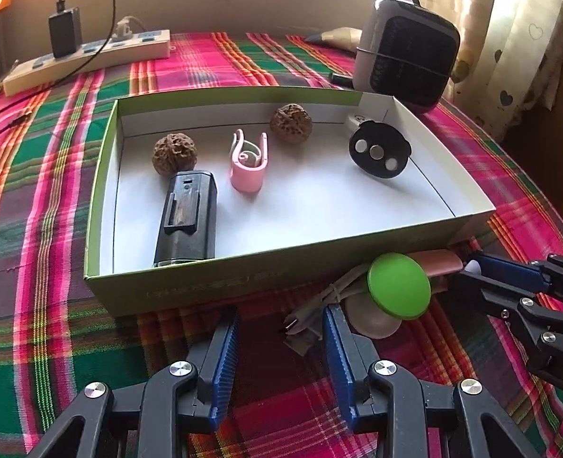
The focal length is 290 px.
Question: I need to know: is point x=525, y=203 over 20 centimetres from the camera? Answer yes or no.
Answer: yes

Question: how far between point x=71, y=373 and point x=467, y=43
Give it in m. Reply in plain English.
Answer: The distance from point x=71, y=373 to point x=467, y=43 is 0.654 metres.

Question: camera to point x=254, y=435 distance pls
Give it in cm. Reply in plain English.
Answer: From where the picture was taken, point x=254, y=435 is about 9.7 centimetres away.

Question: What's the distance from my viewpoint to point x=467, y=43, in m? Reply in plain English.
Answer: Relative to the camera, point x=467, y=43 sits at a depth of 0.371 metres.

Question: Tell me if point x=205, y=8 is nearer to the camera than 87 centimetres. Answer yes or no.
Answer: yes

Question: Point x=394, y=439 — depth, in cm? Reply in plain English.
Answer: Point x=394, y=439 is at a depth of 4.9 centimetres.

